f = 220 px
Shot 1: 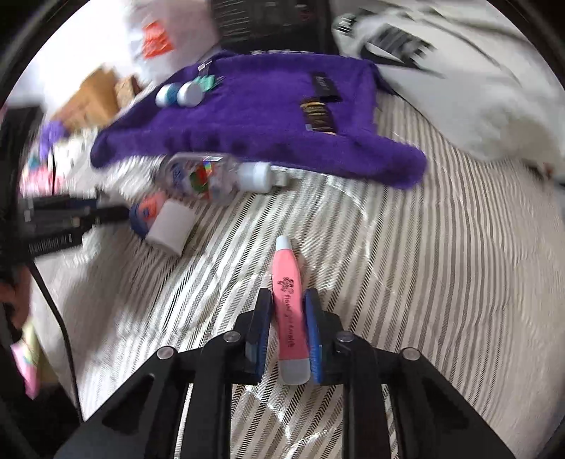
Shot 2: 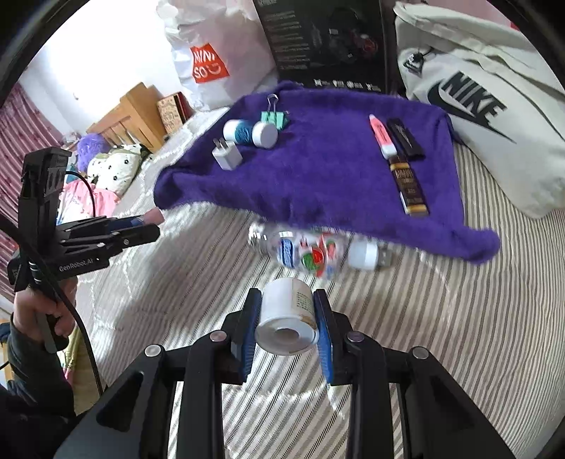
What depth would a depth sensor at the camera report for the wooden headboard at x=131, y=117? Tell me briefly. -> The camera is 64.9 cm from the wooden headboard at x=131, y=117.
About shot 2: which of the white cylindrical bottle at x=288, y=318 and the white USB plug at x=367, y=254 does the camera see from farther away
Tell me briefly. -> Probably the white USB plug.
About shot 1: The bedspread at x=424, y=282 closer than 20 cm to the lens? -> Yes
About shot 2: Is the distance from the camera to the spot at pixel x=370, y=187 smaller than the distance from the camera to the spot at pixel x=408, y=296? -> No
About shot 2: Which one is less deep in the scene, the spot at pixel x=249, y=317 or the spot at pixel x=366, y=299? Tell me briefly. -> The spot at pixel x=249, y=317 sits closer.
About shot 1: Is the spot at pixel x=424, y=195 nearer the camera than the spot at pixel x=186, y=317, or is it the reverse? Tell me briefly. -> The spot at pixel x=186, y=317 is closer to the camera.
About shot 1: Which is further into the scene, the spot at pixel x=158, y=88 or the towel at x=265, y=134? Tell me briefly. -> The spot at pixel x=158, y=88 sits farther back.
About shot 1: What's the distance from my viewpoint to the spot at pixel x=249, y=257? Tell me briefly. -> It's 13.9 cm away.
